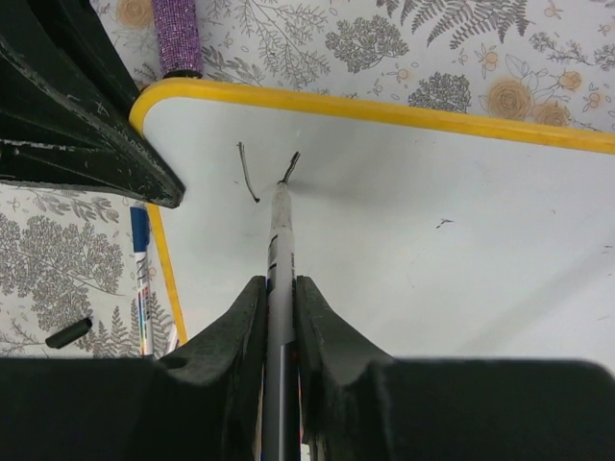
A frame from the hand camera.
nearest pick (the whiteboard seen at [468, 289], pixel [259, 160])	pixel [259, 160]
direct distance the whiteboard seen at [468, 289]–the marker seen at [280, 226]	0.116 m
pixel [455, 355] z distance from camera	0.268 m
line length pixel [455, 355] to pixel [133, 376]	0.268 m
